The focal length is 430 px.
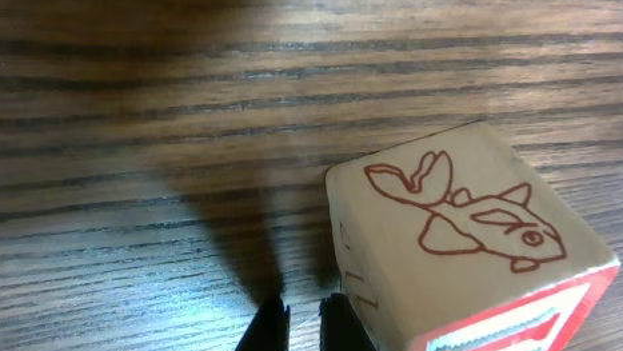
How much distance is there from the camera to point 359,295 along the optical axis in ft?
0.24

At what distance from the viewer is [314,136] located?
66mm

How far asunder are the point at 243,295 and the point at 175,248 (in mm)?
22

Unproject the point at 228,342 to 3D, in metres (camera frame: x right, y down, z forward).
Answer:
(-0.019, 0.039, 0.102)

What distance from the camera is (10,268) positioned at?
6.6 centimetres

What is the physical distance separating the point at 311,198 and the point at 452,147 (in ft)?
0.08

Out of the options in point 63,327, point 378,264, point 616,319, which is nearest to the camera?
point 378,264

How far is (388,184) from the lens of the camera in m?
0.07

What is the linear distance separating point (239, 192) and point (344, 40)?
0.03 meters

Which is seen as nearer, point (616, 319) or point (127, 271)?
point (127, 271)

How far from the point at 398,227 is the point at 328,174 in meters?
0.01

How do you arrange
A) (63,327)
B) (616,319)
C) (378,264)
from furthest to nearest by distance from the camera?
(616,319) → (63,327) → (378,264)

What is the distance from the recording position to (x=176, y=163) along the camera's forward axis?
0.06 meters

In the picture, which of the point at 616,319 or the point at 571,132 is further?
the point at 616,319

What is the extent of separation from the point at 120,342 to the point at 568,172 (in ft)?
0.33

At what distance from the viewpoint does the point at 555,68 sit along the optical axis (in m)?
0.07

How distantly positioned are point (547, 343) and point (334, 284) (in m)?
0.04

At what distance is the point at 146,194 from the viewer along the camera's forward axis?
64mm

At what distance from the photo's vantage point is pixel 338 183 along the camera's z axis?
0.229 feet

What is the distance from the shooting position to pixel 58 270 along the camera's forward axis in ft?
0.23

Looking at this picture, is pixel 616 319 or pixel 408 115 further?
pixel 616 319

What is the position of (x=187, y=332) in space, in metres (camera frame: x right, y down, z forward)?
(-0.027, 0.034, 0.093)

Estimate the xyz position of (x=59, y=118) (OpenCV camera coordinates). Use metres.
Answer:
(-0.031, -0.007, 0.052)
